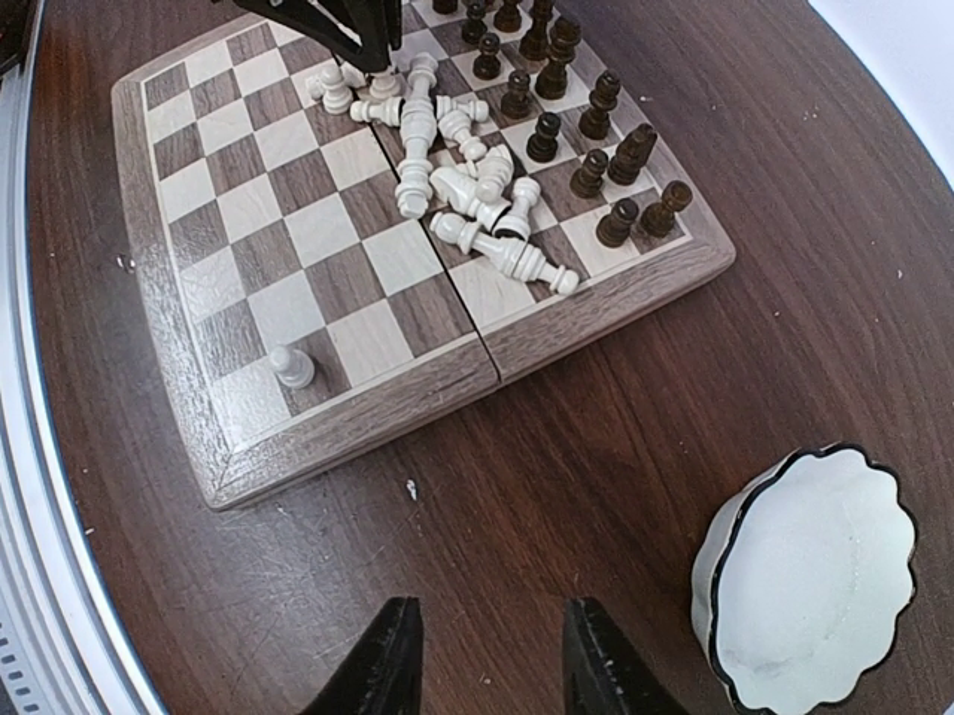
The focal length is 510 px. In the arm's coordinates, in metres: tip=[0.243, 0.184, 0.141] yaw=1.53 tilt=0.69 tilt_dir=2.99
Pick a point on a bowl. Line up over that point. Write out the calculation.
Bowl: at (813, 574)
Spot straight below the gripper: (466, 551)
Offset right in the picture: about 0.186 m
Offset up in the picture: about -0.032 m
Picture right, in the arm's axes = (cos(yaw), sin(yaw)) = (cos(1.53), sin(1.53)) = (0.041, 0.999)
Picture up, in the arm's axes = (-sin(yaw), cos(yaw)) = (-0.999, 0.041)
Move = offset right * picture right + offset up * picture up = 0.186 * (0.041, 0.999) + (-0.032) * (-0.999, 0.041) = (0.040, 0.185) m
Target = tip + move = (0.243, 0.184) + (0.040, 0.185) = (0.283, 0.369) m
Length of the move = sqrt(0.040^2 + 0.185^2) = 0.189 m
Lined up before moving (within 0.02 m)? 0.189 >= 0.02, so no
